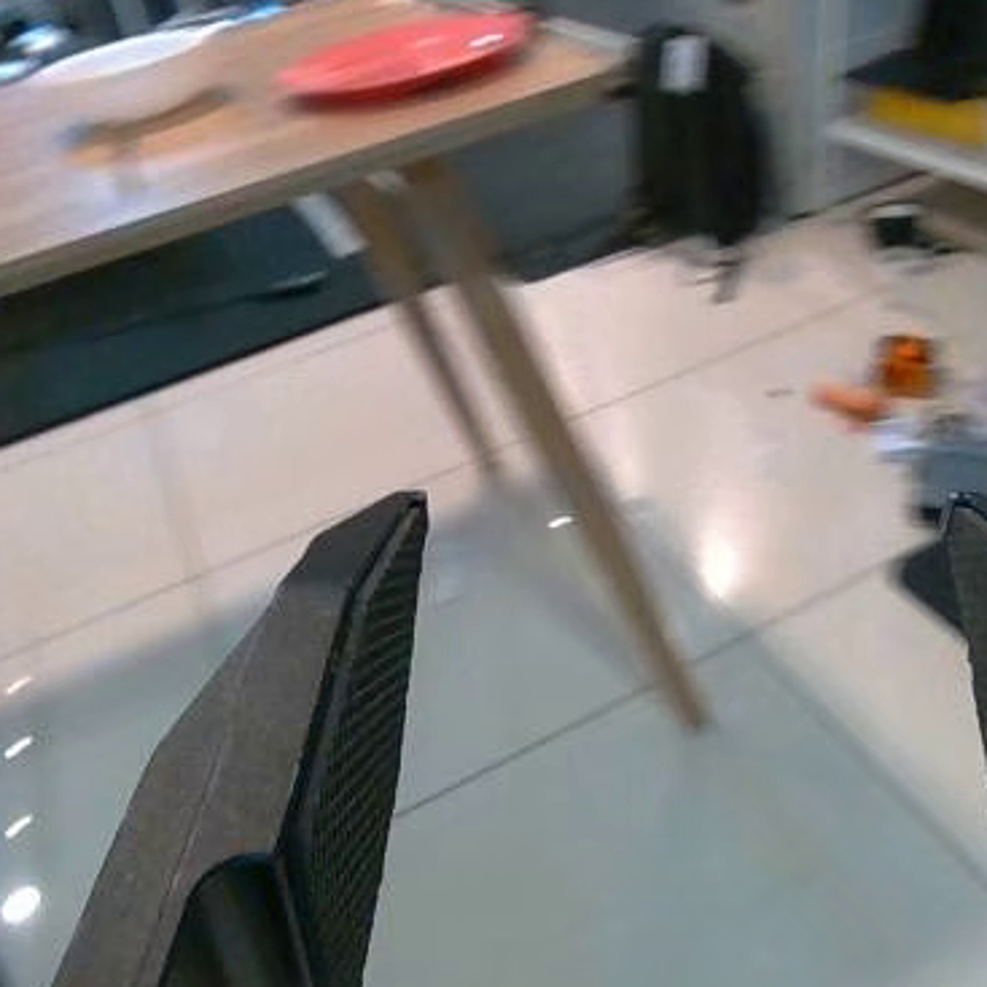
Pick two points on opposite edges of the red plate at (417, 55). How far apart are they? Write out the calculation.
Real span: about 19.5 cm
Opposite edges: (285, 93), (534, 23)
Span in pixels = sqrt((534 - 285)^2 + (93 - 23)^2) = 259 px
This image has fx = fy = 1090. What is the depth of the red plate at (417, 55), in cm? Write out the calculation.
Depth = focal length * real span / span in pixels = 1090 * 19.5 / 259 = 82.1 cm
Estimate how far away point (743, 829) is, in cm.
95.3
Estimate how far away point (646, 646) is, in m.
1.009
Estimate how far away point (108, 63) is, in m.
0.915
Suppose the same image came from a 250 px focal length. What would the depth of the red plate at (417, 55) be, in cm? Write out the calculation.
Depth = focal length * real span / span in pixels = 250 * 19.5 / 259 = 18.8 cm
